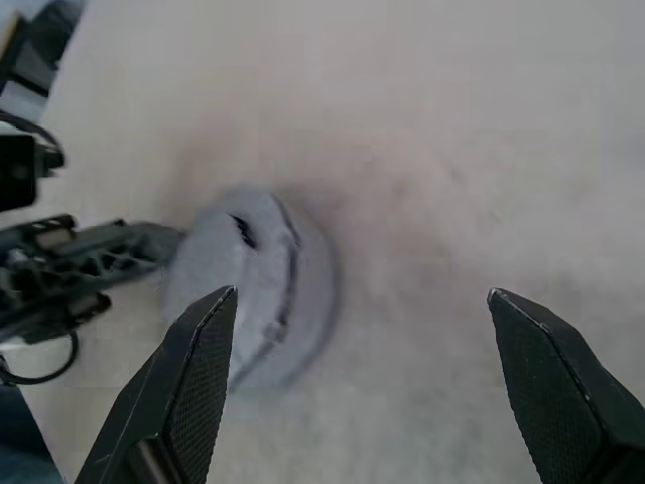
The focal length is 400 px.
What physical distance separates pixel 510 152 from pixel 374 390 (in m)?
0.102

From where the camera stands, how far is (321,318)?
0.169 m

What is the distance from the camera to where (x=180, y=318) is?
0.082 metres

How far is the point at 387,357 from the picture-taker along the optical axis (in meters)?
0.150

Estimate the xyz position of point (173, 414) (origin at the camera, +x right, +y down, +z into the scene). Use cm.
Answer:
(-2.3, 2.8, 6.3)

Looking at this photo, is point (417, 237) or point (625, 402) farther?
point (417, 237)

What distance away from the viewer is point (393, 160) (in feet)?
0.580

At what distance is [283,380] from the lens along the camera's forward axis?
6.85 inches

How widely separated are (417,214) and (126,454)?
132 millimetres

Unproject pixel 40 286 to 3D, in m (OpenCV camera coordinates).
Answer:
(-0.126, 0.020, 0.180)

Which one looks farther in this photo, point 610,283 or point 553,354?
point 610,283

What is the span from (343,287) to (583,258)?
8.8cm

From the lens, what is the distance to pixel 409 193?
16.7 centimetres

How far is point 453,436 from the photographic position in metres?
0.125

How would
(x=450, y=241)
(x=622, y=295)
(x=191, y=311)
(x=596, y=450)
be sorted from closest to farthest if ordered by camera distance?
1. (x=596, y=450)
2. (x=191, y=311)
3. (x=622, y=295)
4. (x=450, y=241)

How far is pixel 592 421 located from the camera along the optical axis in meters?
0.063

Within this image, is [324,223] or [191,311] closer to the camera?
[191,311]

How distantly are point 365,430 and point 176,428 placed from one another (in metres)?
0.100

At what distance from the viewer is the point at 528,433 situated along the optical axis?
0.079 m

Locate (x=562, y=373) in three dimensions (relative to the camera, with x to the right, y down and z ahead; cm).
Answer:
(4.4, 2.4, 7.1)

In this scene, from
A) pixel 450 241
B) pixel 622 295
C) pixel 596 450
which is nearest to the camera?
pixel 596 450

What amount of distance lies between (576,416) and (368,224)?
11.7 centimetres

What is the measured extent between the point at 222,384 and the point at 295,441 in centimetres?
9.5
